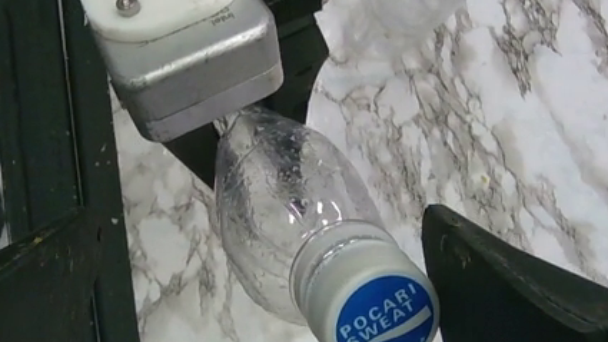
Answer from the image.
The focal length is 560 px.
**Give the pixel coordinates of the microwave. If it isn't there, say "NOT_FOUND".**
NOT_FOUND

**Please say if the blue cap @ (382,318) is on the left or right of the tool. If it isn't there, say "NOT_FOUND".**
Right

